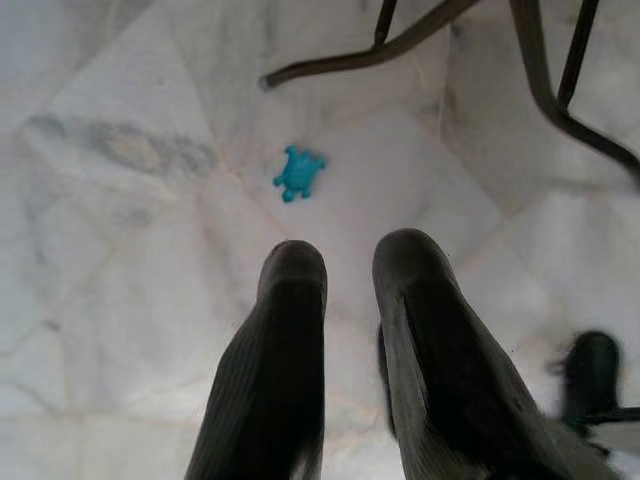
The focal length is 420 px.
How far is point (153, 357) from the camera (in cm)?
73.9
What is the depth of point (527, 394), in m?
0.077
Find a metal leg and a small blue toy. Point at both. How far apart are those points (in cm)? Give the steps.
Metal leg: at (554, 110), depth ≈ 53.5 cm
Small blue toy: at (303, 165), depth ≈ 69.7 cm
Offset across the image ≈ 33.0 cm
Depth offset = 69.7 − 53.5 = 16.2 cm
Straight-line distance = √(offset across the image² + depth offset²) = √(33.0² + 16.2²) = 36.8 cm
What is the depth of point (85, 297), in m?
0.771
